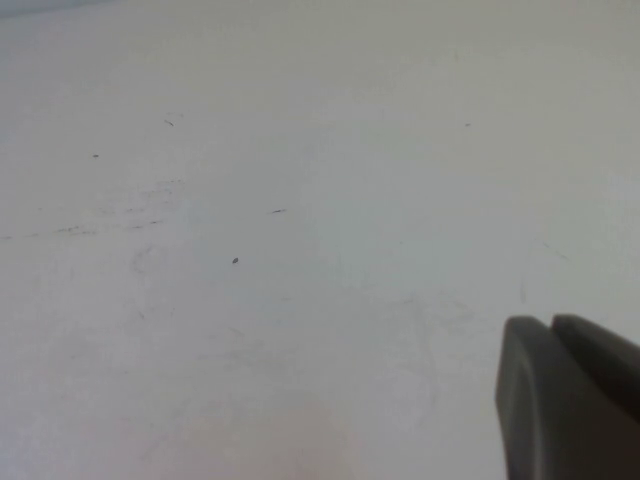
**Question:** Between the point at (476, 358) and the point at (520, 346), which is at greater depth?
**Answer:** point at (476, 358)

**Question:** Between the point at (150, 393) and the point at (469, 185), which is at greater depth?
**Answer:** point at (469, 185)

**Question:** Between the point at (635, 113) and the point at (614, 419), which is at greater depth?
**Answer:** point at (635, 113)

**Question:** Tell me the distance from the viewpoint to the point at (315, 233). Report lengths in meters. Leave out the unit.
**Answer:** 0.370

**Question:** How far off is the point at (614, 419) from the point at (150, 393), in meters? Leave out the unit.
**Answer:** 0.247

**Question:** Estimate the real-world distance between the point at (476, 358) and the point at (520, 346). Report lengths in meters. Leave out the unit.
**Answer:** 0.190

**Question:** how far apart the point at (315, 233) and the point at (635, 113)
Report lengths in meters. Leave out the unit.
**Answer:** 0.249

